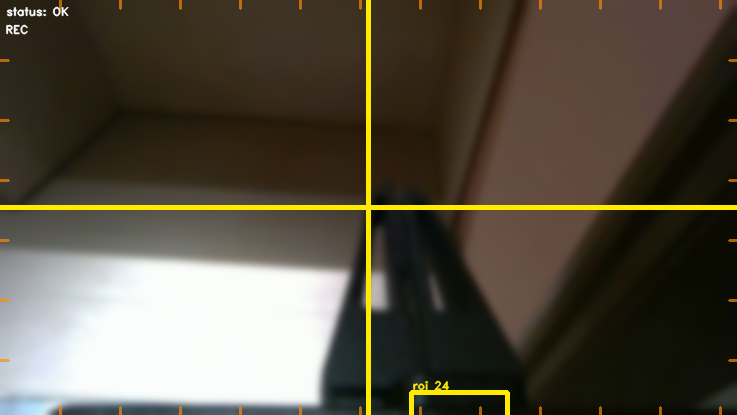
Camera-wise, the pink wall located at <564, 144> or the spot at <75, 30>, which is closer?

The pink wall located at <564, 144>

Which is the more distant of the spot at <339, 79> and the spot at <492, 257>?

The spot at <339, 79>

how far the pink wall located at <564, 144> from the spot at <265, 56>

41.0 inches

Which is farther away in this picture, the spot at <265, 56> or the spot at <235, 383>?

The spot at <265, 56>

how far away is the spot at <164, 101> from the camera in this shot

52.2 inches

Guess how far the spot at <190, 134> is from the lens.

49.9 inches

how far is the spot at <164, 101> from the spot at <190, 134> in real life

7.3 inches

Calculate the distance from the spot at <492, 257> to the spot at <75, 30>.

53.4 inches

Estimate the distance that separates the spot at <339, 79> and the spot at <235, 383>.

36.9 inches

